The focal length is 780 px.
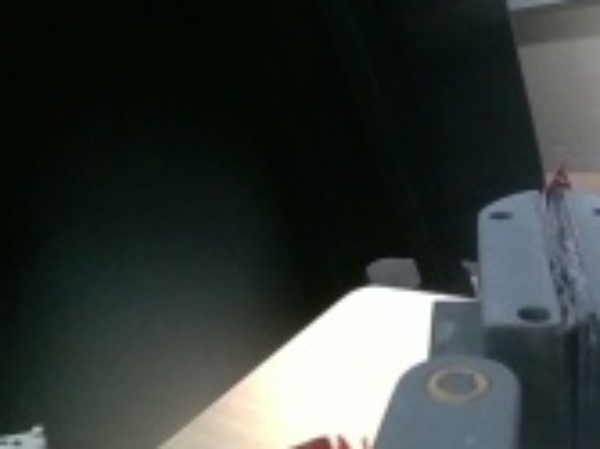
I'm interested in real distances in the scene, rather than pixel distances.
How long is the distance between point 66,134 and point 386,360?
1008 millimetres

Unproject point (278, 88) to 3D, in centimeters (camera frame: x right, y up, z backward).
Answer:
(-4.0, 31.3, -184.3)

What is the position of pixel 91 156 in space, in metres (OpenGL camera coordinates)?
(-0.366, 0.126, -1.546)

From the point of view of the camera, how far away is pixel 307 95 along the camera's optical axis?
1907 millimetres

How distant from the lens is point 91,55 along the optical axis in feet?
5.056

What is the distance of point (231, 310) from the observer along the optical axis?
176.8 centimetres

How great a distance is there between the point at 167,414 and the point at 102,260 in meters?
0.344

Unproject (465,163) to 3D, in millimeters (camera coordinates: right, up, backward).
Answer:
(369, 137, -1713)

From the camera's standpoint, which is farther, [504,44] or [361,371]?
[504,44]

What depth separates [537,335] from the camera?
7.7 cm

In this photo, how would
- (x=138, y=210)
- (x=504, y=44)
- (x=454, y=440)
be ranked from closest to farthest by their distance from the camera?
(x=454, y=440), (x=504, y=44), (x=138, y=210)

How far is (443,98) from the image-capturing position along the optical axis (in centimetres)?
167.4

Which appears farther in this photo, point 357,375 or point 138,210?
point 138,210

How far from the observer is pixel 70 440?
1.532 m

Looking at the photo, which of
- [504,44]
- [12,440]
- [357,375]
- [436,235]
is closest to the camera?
[12,440]

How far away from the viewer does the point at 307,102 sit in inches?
74.81

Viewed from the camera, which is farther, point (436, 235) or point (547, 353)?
point (436, 235)

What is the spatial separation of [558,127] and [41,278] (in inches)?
46.75

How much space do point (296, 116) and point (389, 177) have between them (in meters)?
0.261

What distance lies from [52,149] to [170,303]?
37.8 centimetres

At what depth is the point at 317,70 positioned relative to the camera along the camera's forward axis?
186.2cm

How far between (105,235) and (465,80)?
2.504ft

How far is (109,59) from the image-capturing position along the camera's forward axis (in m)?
1.567
